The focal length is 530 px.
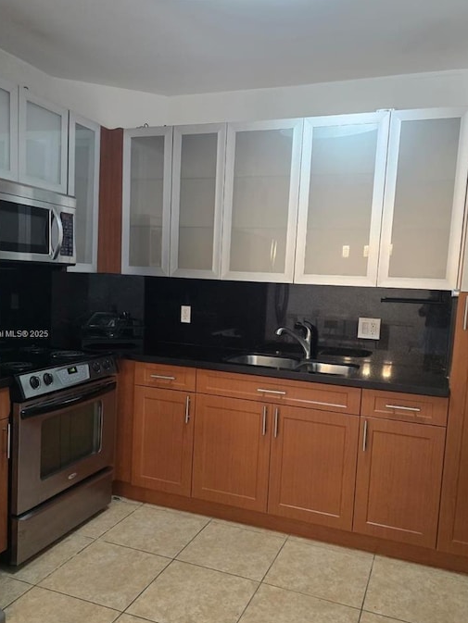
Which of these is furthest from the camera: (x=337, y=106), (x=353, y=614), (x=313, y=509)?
(x=337, y=106)

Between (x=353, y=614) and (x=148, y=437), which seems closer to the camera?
(x=353, y=614)

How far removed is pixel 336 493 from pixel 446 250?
1330mm

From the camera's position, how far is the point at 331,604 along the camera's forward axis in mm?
2215

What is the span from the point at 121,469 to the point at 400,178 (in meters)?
2.23

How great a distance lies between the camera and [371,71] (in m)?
3.02

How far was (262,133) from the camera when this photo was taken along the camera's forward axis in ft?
9.87

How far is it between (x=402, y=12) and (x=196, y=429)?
2196 mm

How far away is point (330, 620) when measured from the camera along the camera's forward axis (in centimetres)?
211

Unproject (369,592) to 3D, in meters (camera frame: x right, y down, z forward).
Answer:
(0.60, 1.24, 2.31)

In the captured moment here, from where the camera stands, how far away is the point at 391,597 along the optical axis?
7.50ft

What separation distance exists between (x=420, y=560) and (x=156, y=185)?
2.51m

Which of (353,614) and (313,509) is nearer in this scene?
(353,614)

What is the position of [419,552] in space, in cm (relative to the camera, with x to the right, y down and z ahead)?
(90, 118, 257)

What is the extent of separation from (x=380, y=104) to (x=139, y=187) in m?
1.49

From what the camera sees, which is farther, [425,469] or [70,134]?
[70,134]

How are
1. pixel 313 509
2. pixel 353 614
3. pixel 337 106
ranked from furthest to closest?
pixel 337 106 → pixel 313 509 → pixel 353 614

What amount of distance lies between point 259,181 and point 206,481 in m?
1.70

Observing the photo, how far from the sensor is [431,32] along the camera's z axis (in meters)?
2.51

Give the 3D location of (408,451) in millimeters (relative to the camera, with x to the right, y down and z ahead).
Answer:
(829, 667, 2528)

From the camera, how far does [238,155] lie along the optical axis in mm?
3062

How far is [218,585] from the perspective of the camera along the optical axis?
7.56 ft

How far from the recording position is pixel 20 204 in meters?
2.55
